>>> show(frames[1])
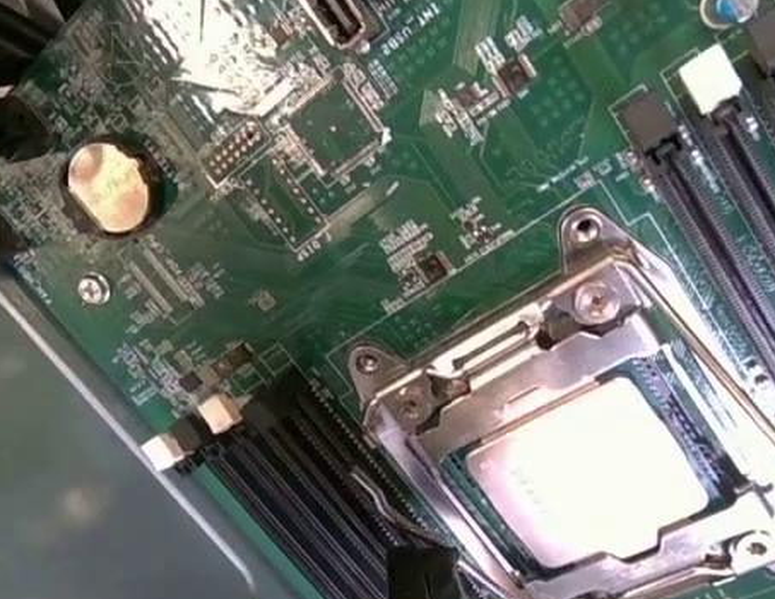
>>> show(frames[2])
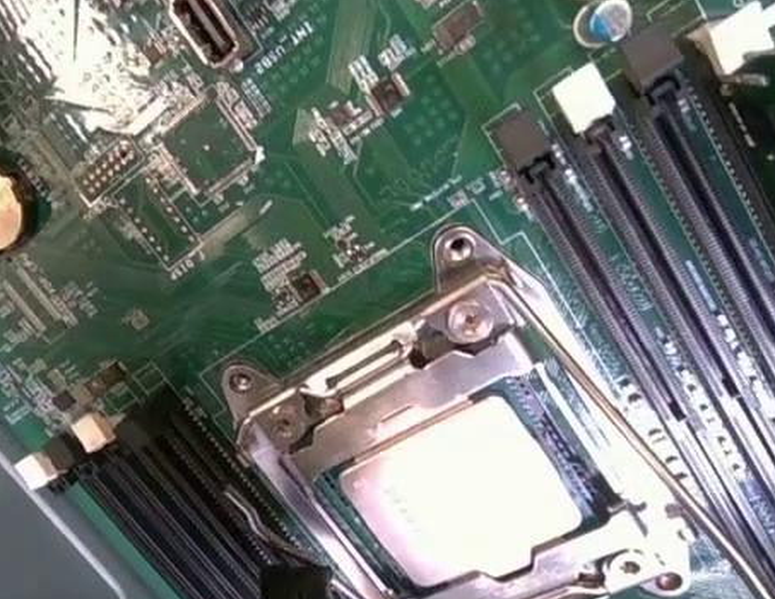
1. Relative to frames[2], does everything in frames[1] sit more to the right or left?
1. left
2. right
2
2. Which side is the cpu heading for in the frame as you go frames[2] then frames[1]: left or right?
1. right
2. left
1
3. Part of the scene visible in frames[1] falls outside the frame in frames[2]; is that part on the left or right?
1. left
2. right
1
